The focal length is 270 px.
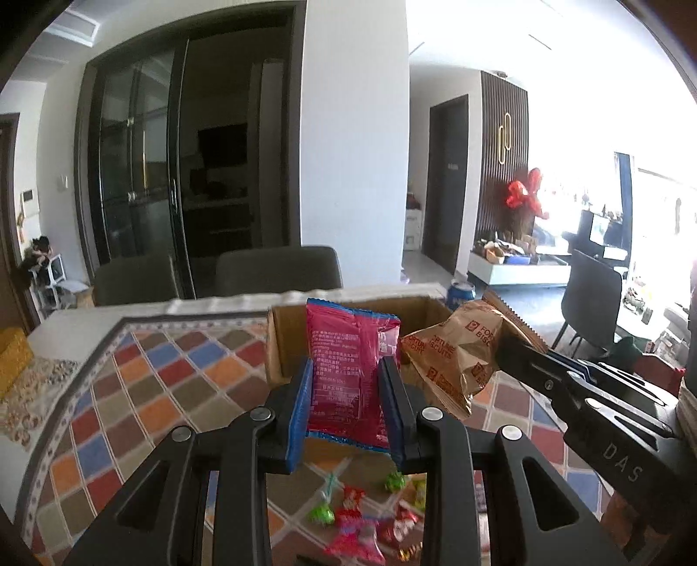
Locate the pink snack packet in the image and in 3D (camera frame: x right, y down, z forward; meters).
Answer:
(349, 370), at (0.002, 0.036, 0.125)

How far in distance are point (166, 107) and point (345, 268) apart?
5.042 feet

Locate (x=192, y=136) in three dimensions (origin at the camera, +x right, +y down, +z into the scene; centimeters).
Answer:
(-197.3, -206.5, 258.9)

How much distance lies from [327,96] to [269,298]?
1.13 m

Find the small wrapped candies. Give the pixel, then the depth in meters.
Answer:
(347, 515), 0.213 meters

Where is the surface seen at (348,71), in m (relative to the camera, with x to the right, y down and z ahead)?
(0.017, -1.195, 1.056)

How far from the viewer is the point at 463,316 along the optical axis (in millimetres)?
143

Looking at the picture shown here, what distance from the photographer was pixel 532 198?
82.11 inches

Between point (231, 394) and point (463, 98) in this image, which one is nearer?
point (231, 394)

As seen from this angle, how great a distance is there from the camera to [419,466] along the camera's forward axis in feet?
0.22

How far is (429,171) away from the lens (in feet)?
10.47

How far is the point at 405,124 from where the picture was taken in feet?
4.09

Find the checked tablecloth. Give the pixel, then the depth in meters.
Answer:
(131, 392), 0.349 meters

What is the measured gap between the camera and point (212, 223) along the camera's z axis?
3.04 m

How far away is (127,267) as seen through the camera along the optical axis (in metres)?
0.70

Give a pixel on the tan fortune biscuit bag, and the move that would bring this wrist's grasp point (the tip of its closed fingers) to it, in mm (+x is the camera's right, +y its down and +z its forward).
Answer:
(453, 362), offset (60, 2, 5)

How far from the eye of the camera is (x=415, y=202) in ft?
11.80

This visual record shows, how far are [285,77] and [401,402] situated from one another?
1620mm

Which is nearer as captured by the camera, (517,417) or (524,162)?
(517,417)

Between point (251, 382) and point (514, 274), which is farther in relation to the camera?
point (514, 274)

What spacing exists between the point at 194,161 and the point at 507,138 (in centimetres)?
368.9
